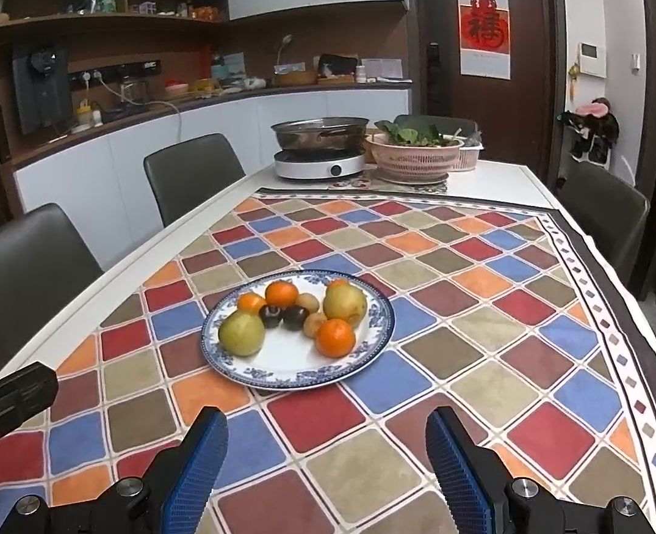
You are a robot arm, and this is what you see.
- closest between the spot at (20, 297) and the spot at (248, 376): The spot at (248, 376).
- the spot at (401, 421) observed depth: 29.8 centimetres.
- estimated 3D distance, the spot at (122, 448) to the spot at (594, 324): 55.2 centimetres.
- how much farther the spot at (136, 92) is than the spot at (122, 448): 123.0 centimetres.
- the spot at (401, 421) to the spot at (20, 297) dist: 90.5 centimetres.
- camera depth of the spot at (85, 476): 24.5 centimetres.
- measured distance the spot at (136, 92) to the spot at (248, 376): 172.4 centimetres.
